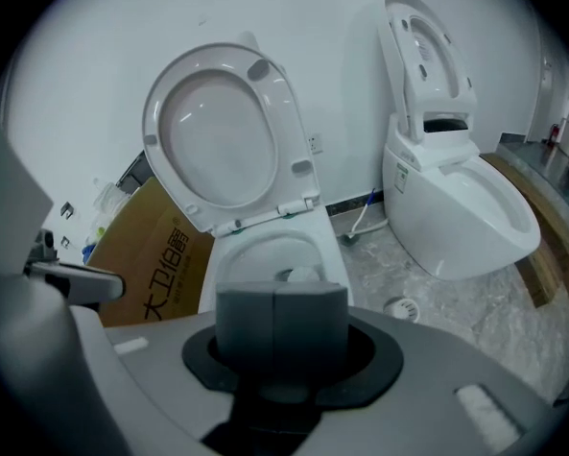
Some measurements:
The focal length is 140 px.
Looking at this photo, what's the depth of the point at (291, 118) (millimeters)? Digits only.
224
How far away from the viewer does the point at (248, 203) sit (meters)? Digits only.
0.339
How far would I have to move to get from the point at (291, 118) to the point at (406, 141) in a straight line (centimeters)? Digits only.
39.4
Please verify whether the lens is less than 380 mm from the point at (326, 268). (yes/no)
yes
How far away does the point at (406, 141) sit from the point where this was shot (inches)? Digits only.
13.1
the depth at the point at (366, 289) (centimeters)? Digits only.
52.6
